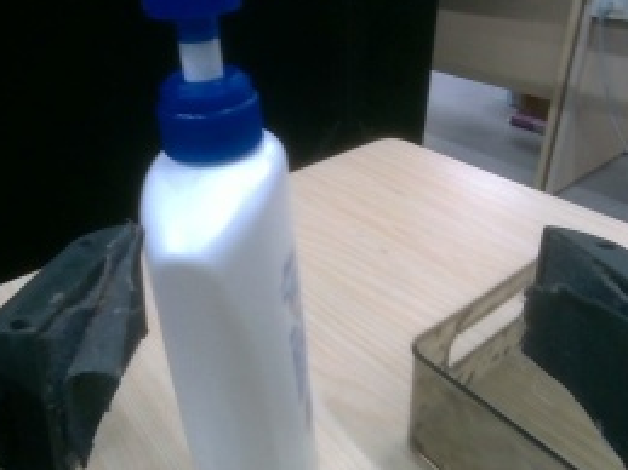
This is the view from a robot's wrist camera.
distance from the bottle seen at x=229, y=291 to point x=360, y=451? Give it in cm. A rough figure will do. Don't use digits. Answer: nineteen centimetres
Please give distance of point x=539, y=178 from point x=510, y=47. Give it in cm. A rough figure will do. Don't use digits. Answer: forty-five centimetres
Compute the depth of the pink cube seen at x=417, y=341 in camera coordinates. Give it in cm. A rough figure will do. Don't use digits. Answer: pink cube not visible
